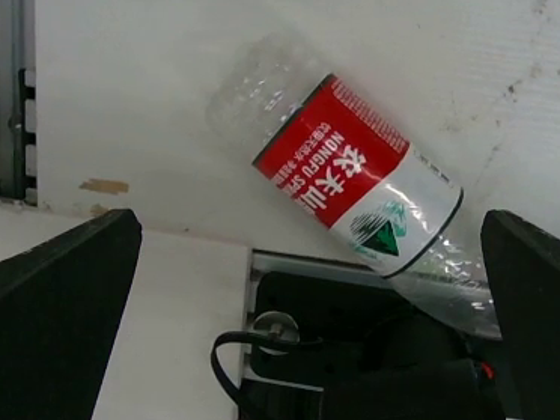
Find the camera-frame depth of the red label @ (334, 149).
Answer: Approximately 275 millimeters.
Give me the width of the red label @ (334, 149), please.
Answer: Approximately 50 millimeters.
